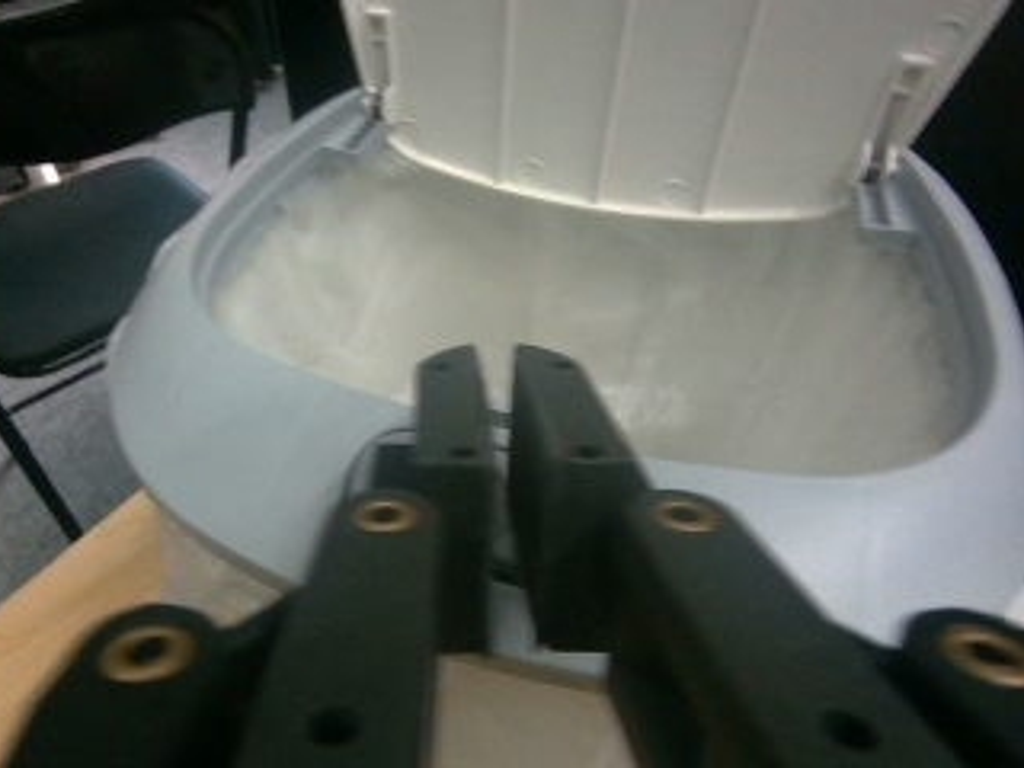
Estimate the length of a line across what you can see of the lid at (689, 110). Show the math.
Real span ≈ 15.3 cm
Endpoints: (379, 110), (932, 110)
Span in the image = 932 - 379 = 553 px
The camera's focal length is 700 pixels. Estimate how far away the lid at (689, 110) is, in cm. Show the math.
Depth = focal length · real span / span in the image = 700 · 15.3 / 553 = 19.4 cm
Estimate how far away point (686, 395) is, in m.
0.28
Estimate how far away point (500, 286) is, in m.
0.28
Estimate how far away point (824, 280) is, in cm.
20.3
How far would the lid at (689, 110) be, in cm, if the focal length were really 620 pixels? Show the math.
Depth = focal length · real span / span in the image = 620 · 15.3 / 553 = 17.2 cm
